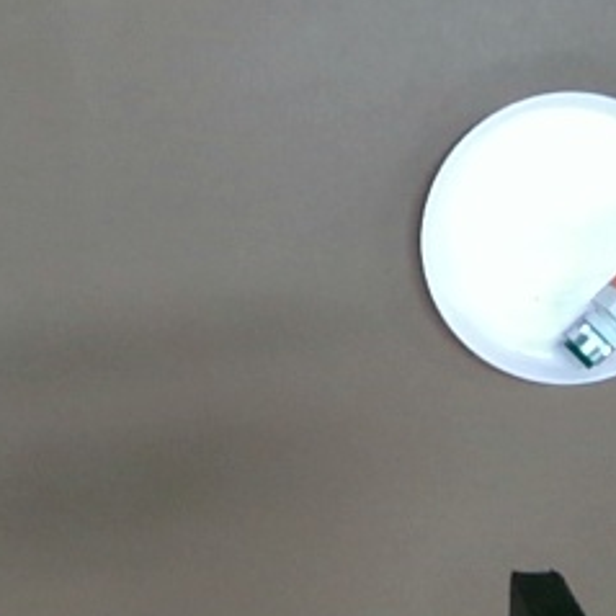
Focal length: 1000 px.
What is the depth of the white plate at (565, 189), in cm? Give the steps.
Real span ≈ 18.4 cm
Edges: (568, 94), (568, 382)
Span in the image = 382 − 94 = 288 px
Depth = focal length × real span ÷ span in the image = 1000 × 18.4 ÷ 288 = 63.9 cm
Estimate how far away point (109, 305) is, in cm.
66.1
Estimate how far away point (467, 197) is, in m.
0.64
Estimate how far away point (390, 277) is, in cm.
65.3
